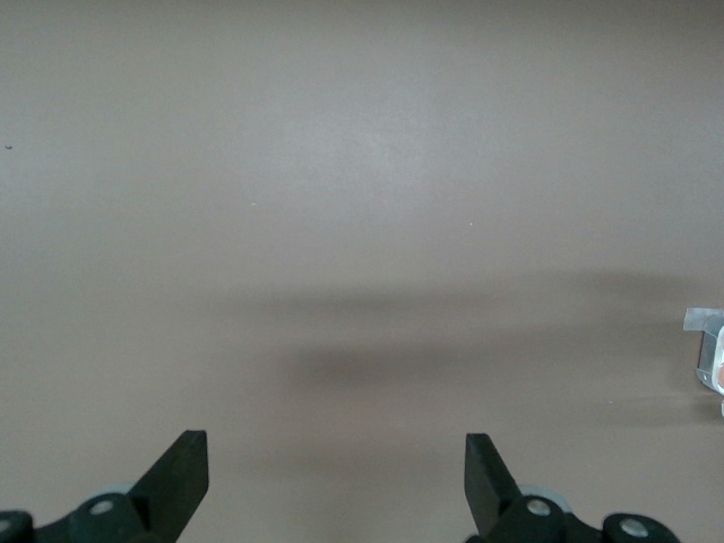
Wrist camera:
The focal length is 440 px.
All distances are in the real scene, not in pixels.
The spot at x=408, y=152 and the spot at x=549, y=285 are 248 mm apart.
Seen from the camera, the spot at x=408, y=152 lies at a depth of 539 mm.
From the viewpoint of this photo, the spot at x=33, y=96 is 533 mm away.
